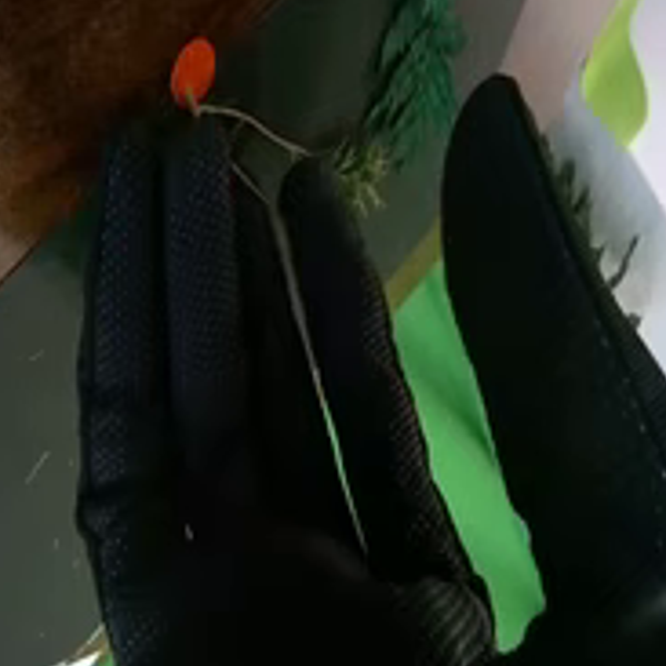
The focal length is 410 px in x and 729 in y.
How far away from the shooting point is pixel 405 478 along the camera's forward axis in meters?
0.093

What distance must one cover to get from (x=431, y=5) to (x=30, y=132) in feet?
0.458

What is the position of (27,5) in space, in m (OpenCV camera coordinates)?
(-0.056, -0.034, 0.071)

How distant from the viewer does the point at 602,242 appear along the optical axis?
2.617 meters

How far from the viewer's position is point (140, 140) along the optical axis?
87 millimetres

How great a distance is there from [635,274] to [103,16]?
3.104 meters

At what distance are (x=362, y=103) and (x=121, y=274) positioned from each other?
124 millimetres

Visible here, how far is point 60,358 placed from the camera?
130mm

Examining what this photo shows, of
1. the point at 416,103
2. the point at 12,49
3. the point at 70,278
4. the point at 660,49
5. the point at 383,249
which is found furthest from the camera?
the point at 660,49

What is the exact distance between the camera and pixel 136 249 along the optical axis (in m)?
0.084

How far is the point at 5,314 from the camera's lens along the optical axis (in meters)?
0.104

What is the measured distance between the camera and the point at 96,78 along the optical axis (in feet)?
0.289

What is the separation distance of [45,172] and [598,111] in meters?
3.105

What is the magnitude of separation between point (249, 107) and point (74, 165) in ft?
0.176

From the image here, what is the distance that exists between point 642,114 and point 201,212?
321.7 cm

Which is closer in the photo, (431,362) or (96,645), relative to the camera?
(96,645)

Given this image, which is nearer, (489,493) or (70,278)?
(70,278)

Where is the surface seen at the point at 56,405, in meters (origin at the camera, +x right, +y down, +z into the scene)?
(-0.100, 0.015, 0.141)

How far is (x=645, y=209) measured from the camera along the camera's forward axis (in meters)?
2.587

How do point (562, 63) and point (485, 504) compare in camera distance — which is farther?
point (485, 504)

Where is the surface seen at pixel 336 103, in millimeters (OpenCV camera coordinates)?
(1, -52, 166)

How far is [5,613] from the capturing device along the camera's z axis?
20.4 cm

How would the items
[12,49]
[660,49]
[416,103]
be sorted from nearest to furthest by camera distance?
[12,49], [416,103], [660,49]
